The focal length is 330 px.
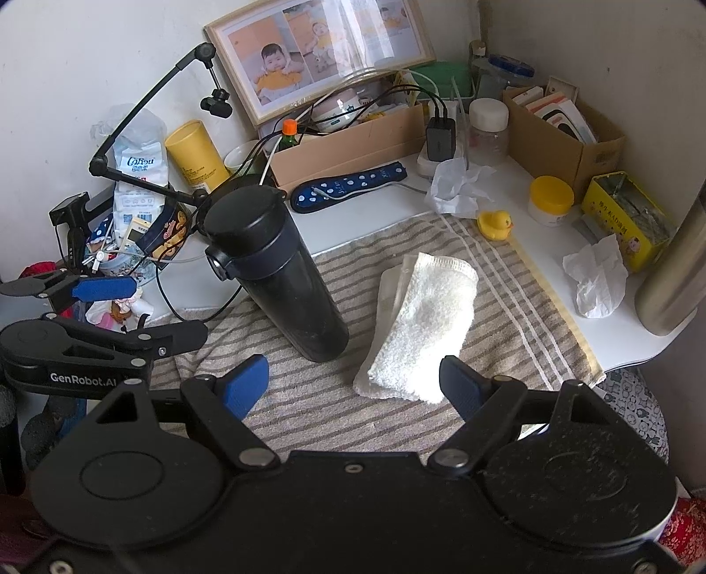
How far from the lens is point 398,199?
489mm

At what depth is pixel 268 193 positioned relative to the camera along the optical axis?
216mm

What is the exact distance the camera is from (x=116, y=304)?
1.484 feet

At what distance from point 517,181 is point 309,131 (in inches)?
13.98

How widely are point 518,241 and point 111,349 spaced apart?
0.45 m

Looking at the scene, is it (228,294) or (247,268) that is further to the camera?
(228,294)

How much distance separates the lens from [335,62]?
49.1cm

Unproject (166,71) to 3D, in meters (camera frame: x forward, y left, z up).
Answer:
(0.424, 0.340, 0.387)

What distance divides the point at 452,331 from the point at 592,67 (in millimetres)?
478

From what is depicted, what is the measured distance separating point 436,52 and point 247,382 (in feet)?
2.41

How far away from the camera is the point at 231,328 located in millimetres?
408

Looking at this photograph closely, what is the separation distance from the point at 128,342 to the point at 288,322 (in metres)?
0.16

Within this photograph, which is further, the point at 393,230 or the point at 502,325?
the point at 393,230

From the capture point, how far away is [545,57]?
407 mm

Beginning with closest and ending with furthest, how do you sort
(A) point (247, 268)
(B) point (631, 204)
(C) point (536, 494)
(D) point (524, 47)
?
(C) point (536, 494) → (A) point (247, 268) → (B) point (631, 204) → (D) point (524, 47)

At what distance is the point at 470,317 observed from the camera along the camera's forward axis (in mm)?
313

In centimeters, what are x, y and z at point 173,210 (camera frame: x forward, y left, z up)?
(50.9, 32.2, 13.4)

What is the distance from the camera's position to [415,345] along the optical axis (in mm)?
294

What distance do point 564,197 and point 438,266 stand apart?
22.8cm

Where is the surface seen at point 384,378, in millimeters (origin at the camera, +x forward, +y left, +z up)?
(280, -26, -80)

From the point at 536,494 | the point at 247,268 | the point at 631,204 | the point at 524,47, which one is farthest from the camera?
the point at 524,47

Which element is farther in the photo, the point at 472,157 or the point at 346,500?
the point at 472,157

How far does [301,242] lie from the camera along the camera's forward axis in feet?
0.79
